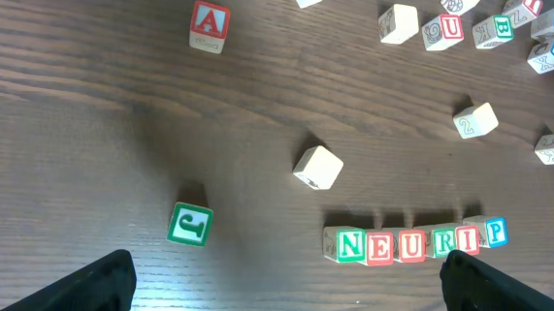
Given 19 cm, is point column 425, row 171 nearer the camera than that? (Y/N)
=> N.
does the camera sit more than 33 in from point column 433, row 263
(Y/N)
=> N.
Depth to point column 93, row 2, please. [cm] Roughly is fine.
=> 28 cm.
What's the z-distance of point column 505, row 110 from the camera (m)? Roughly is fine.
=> 0.40 m.
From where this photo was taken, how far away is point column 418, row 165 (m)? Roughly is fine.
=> 0.35 m.
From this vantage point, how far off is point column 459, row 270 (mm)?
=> 85 mm.
